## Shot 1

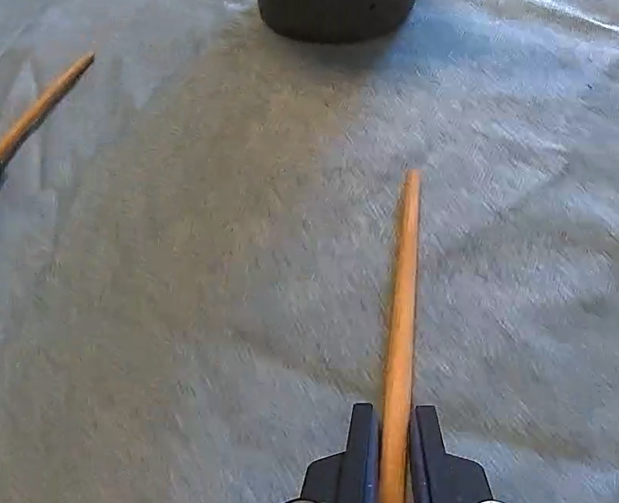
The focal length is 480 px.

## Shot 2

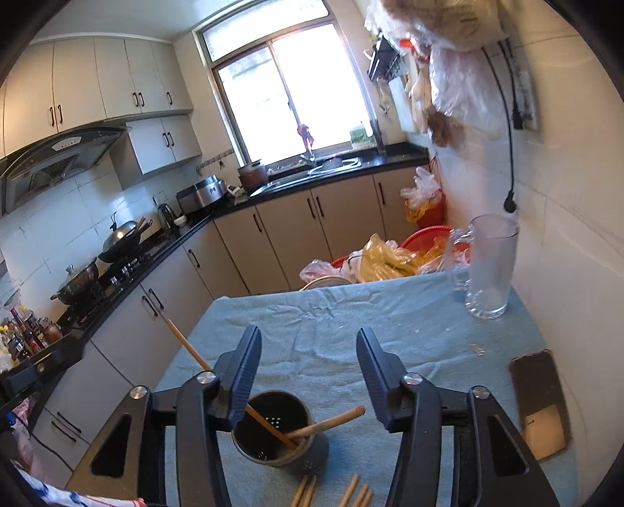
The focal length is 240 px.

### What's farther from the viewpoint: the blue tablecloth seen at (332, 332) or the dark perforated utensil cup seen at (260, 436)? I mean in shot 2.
the blue tablecloth

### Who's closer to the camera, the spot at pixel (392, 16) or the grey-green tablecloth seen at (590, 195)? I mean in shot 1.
the grey-green tablecloth seen at (590, 195)

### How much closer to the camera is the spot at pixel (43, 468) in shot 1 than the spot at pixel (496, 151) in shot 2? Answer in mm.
287 mm

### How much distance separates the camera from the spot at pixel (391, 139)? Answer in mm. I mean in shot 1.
around 165 mm

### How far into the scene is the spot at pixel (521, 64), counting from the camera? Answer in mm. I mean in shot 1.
around 181 mm

